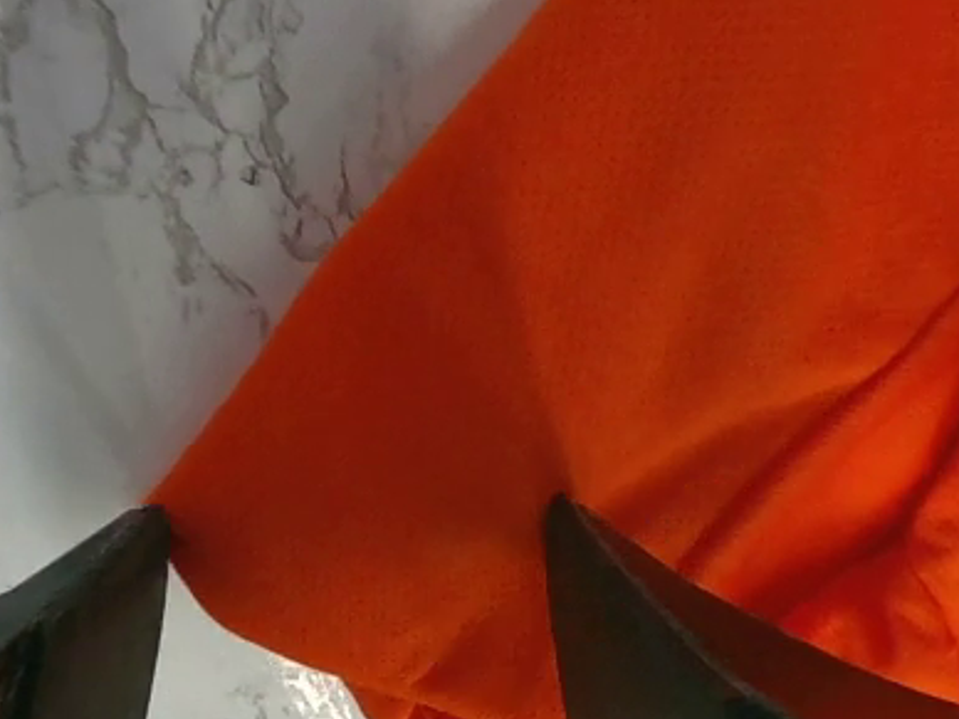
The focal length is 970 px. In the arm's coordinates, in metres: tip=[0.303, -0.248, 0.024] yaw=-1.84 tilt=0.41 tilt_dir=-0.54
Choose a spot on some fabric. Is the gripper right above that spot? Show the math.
Fabric: pixel (757, 268)
Going straight down, the gripper lands at: (351, 524)
Error right in the picture ≈ 0.060 m
Error up in the picture ≈ 0.038 m
Picture right, in the arm's axes = (cos(yaw), sin(yaw)) = (cos(-1.84), sin(-1.84)) = (-0.266, -0.964)
Picture up, in the arm's axes = (-sin(yaw), cos(yaw)) = (0.964, -0.266)
Move = error right · picture right + error up · picture up = 0.060 · (-0.266, -0.964) + 0.038 · (0.964, -0.266) = (0.021, -0.068) m
Goal = tip + move = (0.303, -0.248) + (0.021, -0.068) = (0.324, -0.316) m
Distance to move = √(0.021² + (-0.068)²) = 0.071 m
Lined up (within 0.02 m)? 0.071 ≥ 0.02, so no
